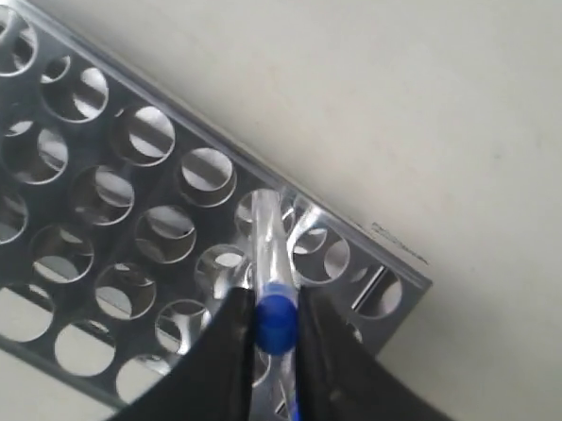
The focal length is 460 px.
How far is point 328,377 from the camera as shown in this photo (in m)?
0.078

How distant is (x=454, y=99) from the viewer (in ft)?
0.854

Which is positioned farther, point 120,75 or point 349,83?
point 349,83

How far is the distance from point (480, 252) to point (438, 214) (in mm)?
36

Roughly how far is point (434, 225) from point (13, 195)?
21.3 cm

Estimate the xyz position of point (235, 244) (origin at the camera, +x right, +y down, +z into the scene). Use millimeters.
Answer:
(-17, 13, 172)

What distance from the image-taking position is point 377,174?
26.3cm

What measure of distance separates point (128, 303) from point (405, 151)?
0.552 ft

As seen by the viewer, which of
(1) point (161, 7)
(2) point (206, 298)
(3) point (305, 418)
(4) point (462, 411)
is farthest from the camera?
(4) point (462, 411)

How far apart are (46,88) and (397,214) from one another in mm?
190

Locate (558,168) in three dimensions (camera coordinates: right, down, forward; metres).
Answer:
(0.163, -0.025, 0.275)

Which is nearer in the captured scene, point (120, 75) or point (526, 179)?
point (120, 75)

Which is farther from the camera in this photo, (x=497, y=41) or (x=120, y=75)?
(x=497, y=41)

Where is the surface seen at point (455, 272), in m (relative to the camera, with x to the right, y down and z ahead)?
(0.104, 0.037, 0.280)

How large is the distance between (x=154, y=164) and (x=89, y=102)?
0.030 m

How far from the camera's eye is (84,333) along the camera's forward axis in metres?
0.256

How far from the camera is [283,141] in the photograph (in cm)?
25.3

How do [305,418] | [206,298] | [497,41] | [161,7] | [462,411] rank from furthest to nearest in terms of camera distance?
[462,411], [497,41], [161,7], [206,298], [305,418]

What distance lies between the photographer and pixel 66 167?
160mm

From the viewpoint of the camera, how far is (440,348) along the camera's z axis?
0.944 ft

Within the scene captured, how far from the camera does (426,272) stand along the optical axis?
0.911 feet

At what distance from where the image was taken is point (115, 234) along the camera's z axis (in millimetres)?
167

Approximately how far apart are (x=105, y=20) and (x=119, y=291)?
0.457 feet
